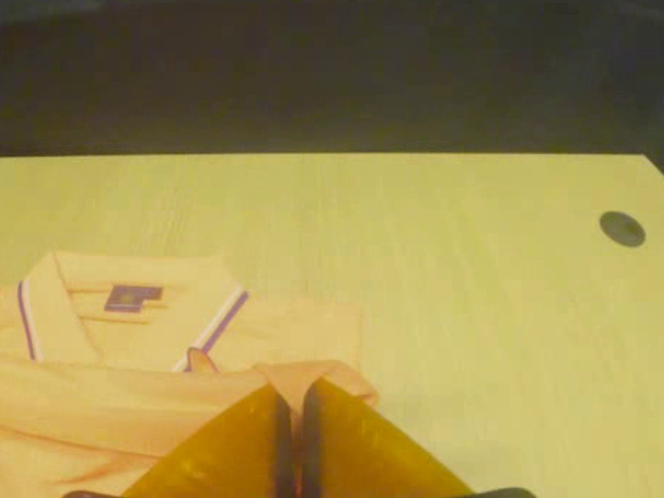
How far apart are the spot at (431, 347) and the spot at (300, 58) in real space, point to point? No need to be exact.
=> ~31 cm
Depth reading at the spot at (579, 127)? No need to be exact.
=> ~48 cm
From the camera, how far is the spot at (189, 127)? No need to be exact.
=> ~44 cm
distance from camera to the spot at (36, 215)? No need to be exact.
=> ~37 cm
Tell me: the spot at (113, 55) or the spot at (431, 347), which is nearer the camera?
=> the spot at (431, 347)
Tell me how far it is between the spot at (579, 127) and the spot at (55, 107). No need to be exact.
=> ~61 cm
